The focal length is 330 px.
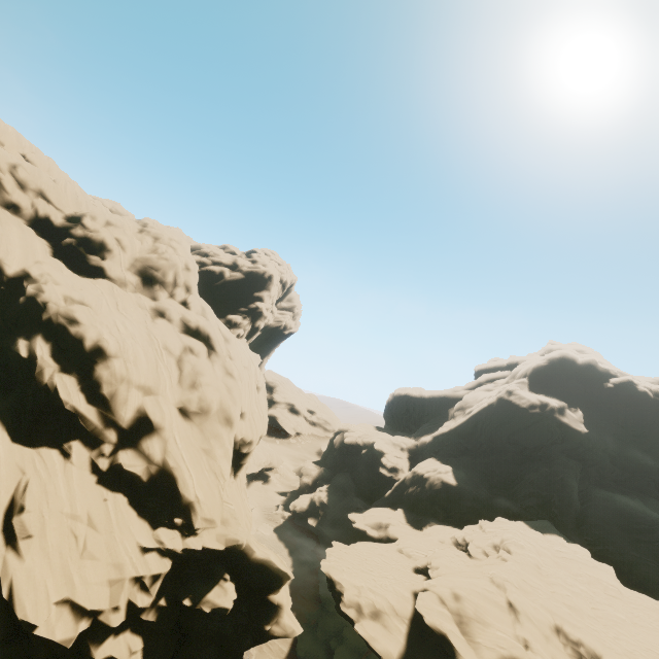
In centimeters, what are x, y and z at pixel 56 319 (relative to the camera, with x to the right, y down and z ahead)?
(-1878, -67, 2264)

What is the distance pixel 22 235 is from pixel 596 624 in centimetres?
5786

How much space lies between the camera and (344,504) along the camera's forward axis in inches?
2347

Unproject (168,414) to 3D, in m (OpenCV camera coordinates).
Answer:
(-11.49, 6.06, 23.50)

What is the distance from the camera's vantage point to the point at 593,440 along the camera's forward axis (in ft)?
179

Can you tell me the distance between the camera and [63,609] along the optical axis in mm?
14859

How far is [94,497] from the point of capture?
18594 millimetres

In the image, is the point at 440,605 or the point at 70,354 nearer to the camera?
the point at 70,354

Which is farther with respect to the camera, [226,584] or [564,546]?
[564,546]

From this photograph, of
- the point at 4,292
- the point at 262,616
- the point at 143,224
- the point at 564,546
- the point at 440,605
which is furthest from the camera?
the point at 564,546

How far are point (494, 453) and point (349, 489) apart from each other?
27315 mm

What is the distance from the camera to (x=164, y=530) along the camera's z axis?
769 inches

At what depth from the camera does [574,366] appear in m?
67.9

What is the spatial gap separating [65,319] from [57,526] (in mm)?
13090

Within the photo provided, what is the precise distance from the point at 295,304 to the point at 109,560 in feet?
173

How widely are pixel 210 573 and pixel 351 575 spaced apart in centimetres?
1720

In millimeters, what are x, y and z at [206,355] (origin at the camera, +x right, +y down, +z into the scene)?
(-11051, 2358, 29594)

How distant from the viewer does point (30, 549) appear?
15219mm

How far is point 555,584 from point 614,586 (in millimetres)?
9195

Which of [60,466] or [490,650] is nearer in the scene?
[60,466]

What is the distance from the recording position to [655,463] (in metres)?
53.2

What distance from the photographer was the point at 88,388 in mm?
21078

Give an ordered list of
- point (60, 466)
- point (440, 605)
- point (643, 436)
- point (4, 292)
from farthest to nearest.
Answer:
point (643, 436) → point (440, 605) → point (4, 292) → point (60, 466)
